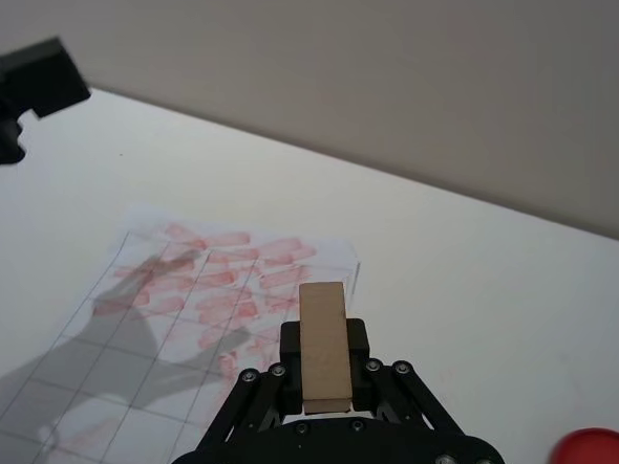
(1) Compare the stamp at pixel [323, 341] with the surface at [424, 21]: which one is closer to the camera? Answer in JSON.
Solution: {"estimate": "stamp at pixel [323, 341]"}
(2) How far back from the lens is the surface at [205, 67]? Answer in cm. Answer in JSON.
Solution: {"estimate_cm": 42.5}
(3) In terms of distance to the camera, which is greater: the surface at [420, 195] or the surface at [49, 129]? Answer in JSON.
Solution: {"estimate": "surface at [49, 129]"}
